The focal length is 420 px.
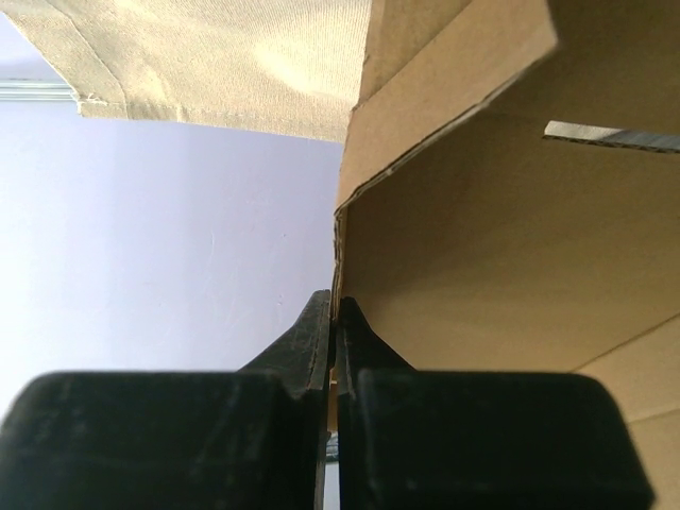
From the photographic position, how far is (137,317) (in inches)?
29.31

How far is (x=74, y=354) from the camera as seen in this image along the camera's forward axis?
0.721 metres

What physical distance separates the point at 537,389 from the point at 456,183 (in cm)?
12.6

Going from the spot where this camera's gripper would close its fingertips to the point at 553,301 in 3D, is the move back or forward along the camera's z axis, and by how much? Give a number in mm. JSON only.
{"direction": "forward", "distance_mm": 43}

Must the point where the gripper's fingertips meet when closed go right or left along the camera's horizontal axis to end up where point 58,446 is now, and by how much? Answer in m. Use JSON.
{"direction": "left", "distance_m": 0.018}

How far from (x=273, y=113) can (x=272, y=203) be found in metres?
0.581

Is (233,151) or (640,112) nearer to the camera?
(640,112)

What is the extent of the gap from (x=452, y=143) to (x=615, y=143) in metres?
0.059

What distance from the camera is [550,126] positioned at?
14.0 cm

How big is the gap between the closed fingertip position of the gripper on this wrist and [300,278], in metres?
0.647

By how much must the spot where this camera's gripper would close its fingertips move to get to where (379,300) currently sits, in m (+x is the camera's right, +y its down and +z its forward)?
(0.019, 0.002, 0.030)

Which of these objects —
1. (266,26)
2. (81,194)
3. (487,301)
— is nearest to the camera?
(266,26)

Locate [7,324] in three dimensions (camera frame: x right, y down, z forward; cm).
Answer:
(-58.1, 12.2, 71.6)

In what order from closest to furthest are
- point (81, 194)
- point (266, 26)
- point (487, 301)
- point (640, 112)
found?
point (640, 112), point (266, 26), point (487, 301), point (81, 194)

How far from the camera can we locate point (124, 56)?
20.0 cm

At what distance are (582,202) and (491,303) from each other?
0.190 feet

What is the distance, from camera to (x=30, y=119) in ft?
2.566

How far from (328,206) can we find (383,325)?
2.127 ft

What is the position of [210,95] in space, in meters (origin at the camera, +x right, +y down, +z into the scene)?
(-0.072, -0.088, 0.228)

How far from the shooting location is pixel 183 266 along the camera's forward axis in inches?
30.33

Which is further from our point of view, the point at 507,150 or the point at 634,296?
the point at 634,296

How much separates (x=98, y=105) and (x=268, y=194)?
0.582 meters

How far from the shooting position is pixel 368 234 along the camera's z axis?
0.161 metres

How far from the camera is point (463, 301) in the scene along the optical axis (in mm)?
188

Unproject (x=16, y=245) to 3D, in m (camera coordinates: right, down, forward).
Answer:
(-0.585, -0.016, 0.741)

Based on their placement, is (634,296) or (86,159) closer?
(634,296)

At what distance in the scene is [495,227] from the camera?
166 millimetres
